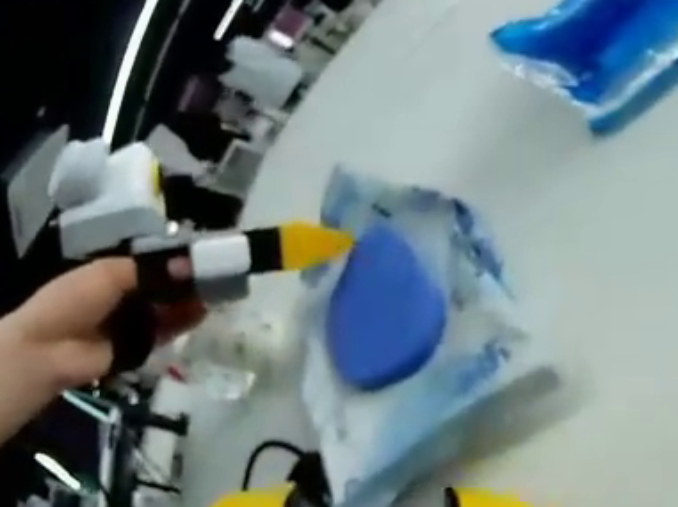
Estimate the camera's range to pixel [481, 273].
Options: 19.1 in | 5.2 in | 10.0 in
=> 5.2 in
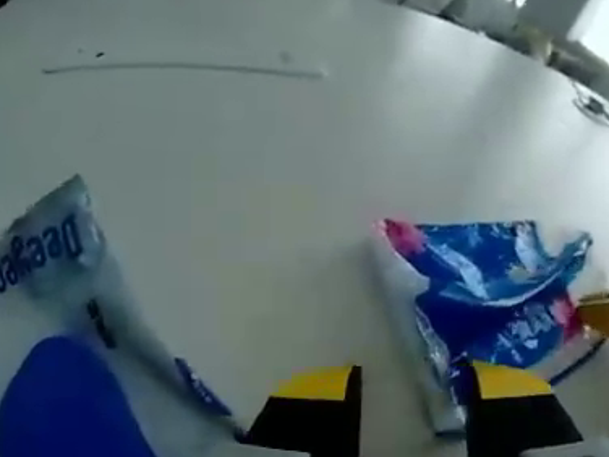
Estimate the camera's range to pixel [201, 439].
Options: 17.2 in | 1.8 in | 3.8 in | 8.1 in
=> 3.8 in
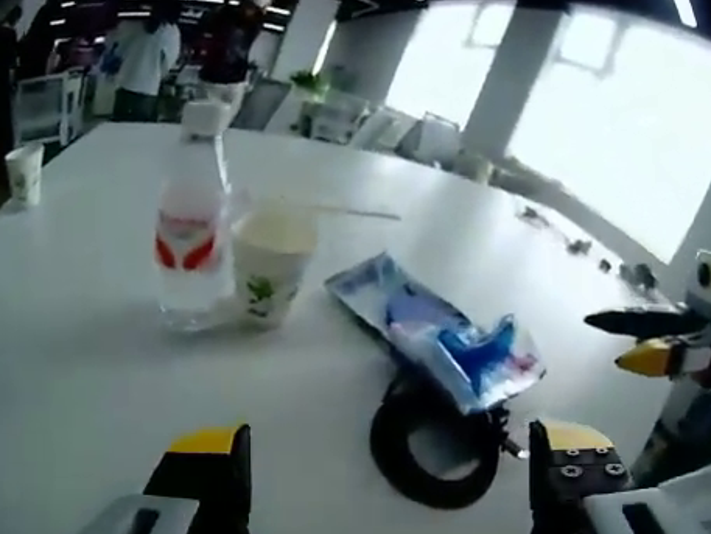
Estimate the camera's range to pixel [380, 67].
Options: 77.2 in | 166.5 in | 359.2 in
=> 166.5 in
